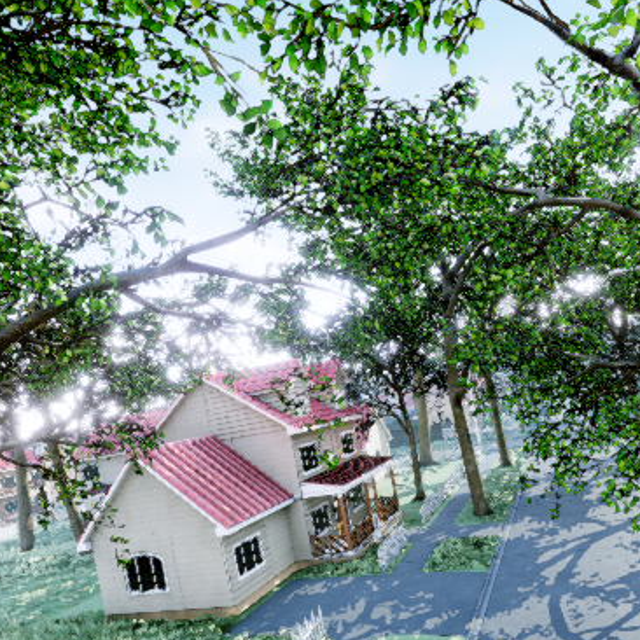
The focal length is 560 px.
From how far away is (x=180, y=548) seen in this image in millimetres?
20857

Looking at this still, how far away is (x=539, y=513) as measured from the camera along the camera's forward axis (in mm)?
26065

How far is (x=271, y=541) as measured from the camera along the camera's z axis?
23.0 meters

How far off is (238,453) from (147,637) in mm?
8672

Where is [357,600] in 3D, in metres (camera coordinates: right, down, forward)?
(1.33, 10.14, 18.82)

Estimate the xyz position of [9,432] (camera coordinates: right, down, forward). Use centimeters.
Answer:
(-2421, 936, 4687)

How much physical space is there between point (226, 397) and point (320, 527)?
7.49m

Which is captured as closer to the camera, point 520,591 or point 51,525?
point 520,591

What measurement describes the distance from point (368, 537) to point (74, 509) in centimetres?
2277

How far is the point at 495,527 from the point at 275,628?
41.1ft

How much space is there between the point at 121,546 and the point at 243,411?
24.5ft

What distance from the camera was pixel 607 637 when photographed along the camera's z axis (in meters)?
12.6

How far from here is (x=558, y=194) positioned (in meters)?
36.6

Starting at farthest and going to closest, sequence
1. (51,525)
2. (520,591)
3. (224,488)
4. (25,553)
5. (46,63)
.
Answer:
(51,525), (25,553), (224,488), (520,591), (46,63)

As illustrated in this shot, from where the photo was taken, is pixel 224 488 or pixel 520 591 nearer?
pixel 520 591

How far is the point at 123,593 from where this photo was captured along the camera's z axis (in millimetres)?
21786

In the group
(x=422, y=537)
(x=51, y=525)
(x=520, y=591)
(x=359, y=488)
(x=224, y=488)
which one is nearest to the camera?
(x=520, y=591)

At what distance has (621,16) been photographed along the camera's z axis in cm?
474

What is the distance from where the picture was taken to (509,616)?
1512 cm

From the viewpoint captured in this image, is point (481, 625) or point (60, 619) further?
point (60, 619)

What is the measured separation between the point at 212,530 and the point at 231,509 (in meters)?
1.10

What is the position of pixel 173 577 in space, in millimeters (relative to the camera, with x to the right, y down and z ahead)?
(-5525, 9904, 20893)

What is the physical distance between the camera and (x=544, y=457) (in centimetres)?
1332
